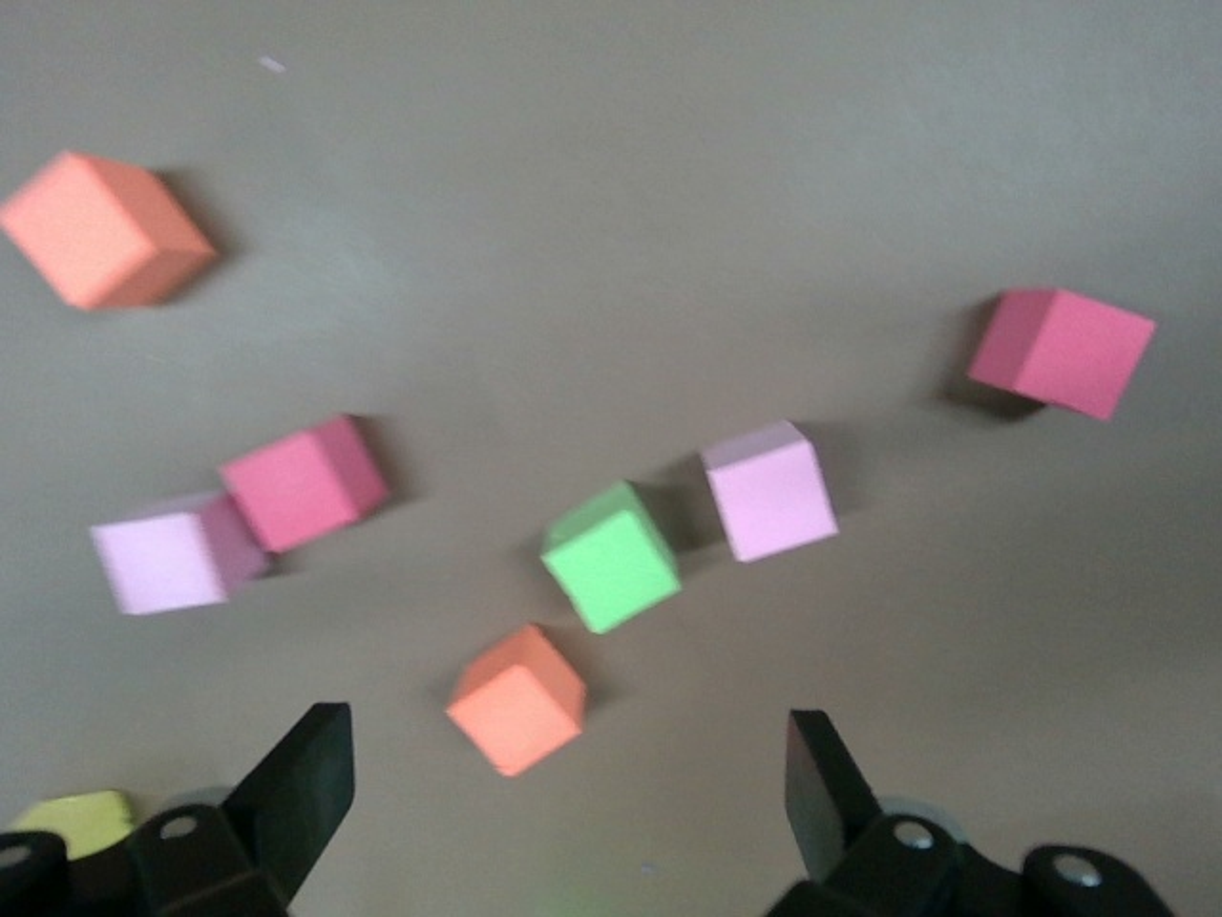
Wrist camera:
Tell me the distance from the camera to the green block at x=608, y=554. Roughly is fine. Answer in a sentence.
From the viewpoint of this photo, the green block at x=608, y=554 is 45 cm away.
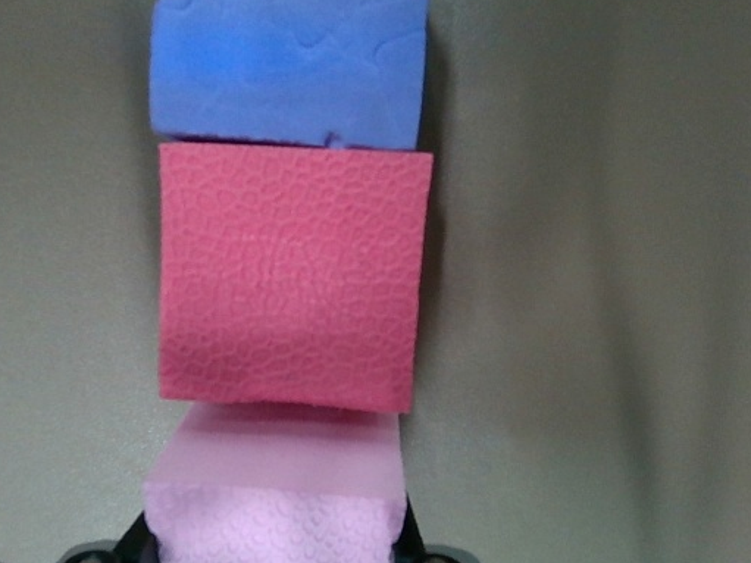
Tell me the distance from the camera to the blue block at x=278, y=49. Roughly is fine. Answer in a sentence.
From the viewpoint of this photo, the blue block at x=278, y=49 is 12 cm away.
